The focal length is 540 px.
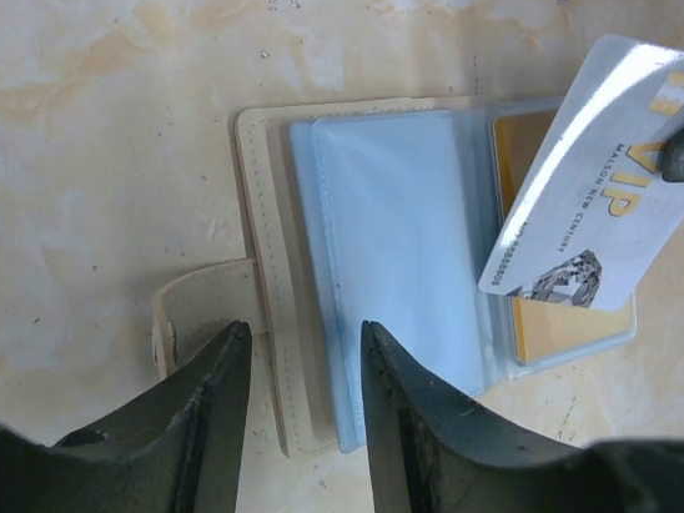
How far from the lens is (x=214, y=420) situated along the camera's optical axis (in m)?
0.09

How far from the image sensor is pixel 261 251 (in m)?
0.15

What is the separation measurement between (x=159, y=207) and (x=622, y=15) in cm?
20.4

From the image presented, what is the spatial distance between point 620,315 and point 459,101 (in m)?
0.11

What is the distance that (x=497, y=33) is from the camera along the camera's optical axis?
0.640 feet

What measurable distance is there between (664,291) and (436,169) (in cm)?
14.3

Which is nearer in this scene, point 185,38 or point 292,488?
point 185,38

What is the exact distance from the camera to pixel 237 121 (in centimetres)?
14.9

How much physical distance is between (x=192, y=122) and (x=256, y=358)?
0.07m

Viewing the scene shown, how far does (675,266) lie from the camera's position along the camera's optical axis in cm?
25.4

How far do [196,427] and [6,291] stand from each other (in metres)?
0.07

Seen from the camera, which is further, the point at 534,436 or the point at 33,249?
the point at 33,249

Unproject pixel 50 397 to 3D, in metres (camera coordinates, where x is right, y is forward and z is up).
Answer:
(-0.072, 0.128, -0.035)

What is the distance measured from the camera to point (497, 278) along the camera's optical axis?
0.18 meters

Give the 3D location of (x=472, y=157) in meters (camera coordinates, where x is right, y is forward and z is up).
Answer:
(0.043, 0.183, 0.033)

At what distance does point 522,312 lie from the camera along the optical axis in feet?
0.63

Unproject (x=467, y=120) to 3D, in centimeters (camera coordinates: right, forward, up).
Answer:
(4.1, 18.2, 4.5)

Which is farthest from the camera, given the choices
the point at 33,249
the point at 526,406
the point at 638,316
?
the point at 638,316

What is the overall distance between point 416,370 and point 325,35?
0.346 ft

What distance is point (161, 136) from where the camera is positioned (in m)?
0.14

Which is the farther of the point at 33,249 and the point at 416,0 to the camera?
the point at 416,0

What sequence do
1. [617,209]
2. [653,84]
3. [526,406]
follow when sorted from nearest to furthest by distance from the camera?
[653,84] → [617,209] → [526,406]

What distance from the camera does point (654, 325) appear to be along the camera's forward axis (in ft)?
0.81
